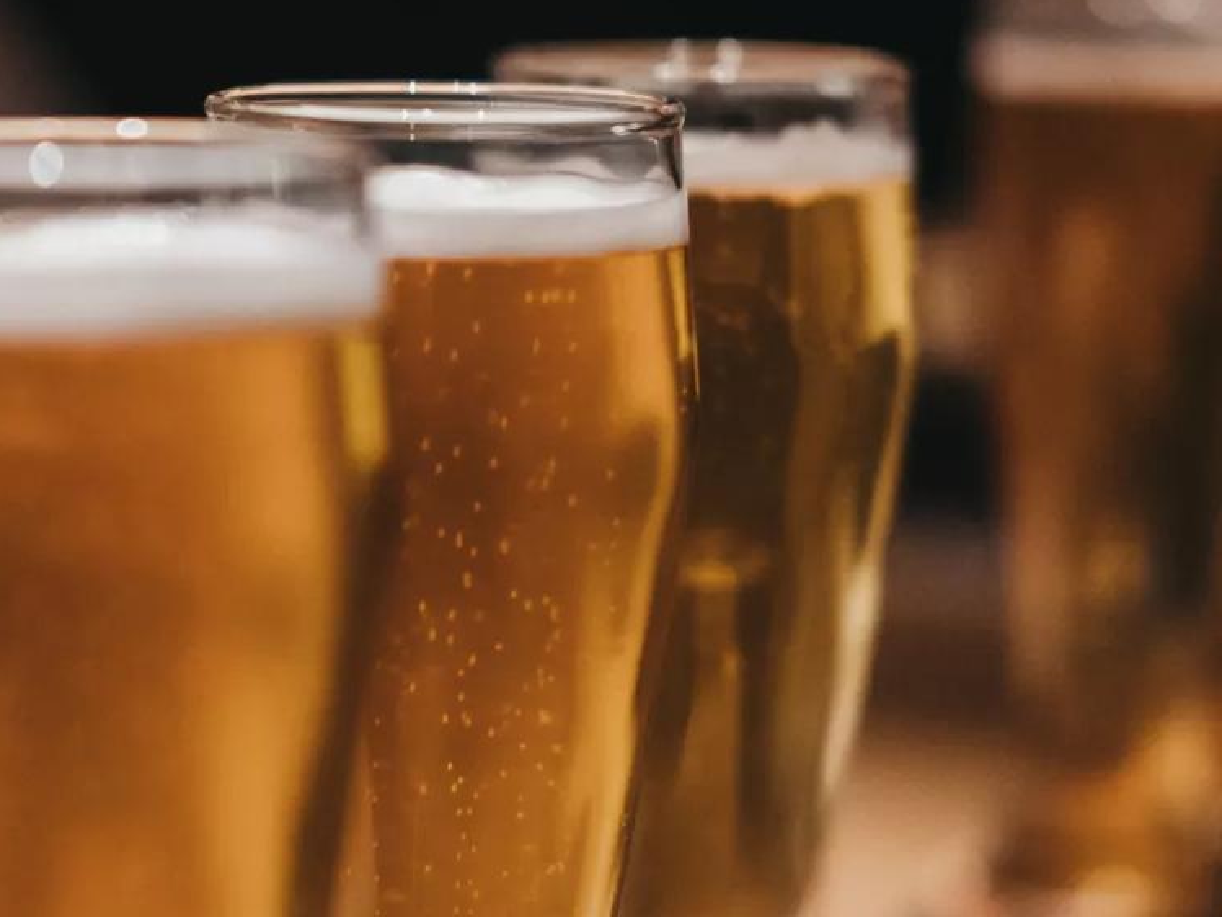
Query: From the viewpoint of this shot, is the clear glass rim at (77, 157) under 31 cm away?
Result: nope
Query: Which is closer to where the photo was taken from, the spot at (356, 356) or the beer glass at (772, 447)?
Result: The spot at (356, 356) is nearer.
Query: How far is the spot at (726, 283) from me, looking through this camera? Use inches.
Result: 21.6 in, roughly.
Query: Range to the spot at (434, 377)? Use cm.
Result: 46.8 cm, roughly.
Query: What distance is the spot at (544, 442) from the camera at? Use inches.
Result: The depth is 18.6 in.
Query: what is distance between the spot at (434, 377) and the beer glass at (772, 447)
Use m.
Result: That's roughly 0.106 m.
